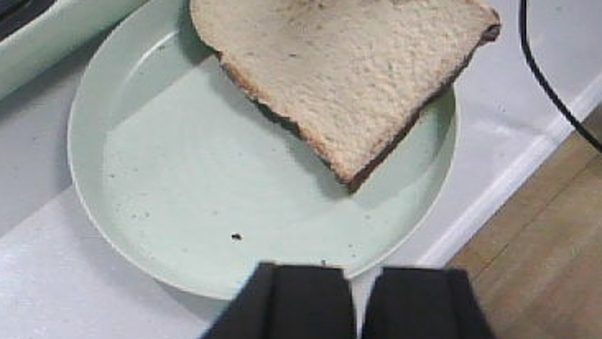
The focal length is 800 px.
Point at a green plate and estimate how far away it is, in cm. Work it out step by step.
Location: (199, 186)
Edges: (78, 92), (412, 230)
Span in the image = √((412 - 78)² + (230 - 92)²) = 361 px
Actual span ≈ 17.4 cm
Depth = focal length · actual span / span in the image = 800 · 17.4 / 361 = 38.6 cm
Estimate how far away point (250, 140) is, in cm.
39.6
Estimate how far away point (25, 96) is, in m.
0.412
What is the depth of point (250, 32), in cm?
39.9
